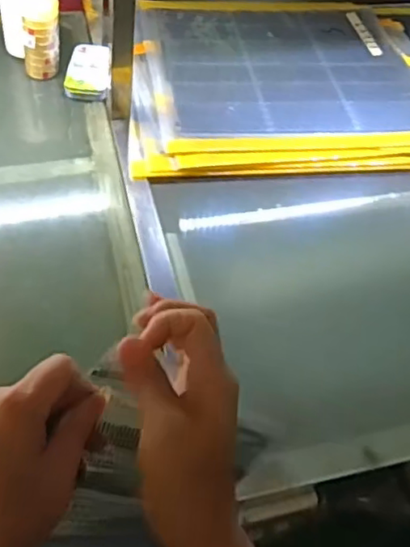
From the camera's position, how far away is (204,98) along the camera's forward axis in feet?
2.778

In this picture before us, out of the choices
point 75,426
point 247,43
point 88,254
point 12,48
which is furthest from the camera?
point 247,43

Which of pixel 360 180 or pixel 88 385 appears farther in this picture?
pixel 360 180

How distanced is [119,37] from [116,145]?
0.148 meters

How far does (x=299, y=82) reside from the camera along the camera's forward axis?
0.881 meters

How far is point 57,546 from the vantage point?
17.91 inches

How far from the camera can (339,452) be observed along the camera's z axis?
0.603 metres

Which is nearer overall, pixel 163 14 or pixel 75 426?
pixel 75 426

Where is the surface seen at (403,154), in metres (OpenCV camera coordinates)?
(0.280, -0.172, 0.825)

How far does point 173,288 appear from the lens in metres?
0.665

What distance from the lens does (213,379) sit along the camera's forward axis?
0.360 metres

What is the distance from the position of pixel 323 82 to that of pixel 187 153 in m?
0.288

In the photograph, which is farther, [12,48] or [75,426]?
[12,48]

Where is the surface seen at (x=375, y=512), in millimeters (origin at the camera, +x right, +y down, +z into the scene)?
(163, 221, 640)

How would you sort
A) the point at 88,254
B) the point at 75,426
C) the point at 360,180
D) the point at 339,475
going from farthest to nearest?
the point at 360,180 > the point at 88,254 > the point at 339,475 > the point at 75,426

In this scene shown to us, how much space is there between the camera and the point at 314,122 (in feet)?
2.750

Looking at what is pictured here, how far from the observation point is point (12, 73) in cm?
85.8

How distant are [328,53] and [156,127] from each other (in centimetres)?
35.6

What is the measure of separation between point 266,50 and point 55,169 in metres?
0.426

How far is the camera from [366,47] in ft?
3.207

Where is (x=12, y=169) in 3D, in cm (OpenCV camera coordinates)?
(-24.2, -13.1, 71.0)

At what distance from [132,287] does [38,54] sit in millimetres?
386
